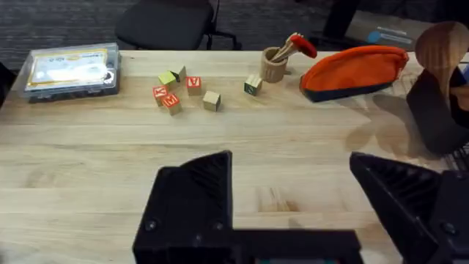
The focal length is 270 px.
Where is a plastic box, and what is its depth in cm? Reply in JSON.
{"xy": [73, 70], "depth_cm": 60.1}
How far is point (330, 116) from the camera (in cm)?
58.4
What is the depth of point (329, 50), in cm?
184.7
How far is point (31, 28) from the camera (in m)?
2.098
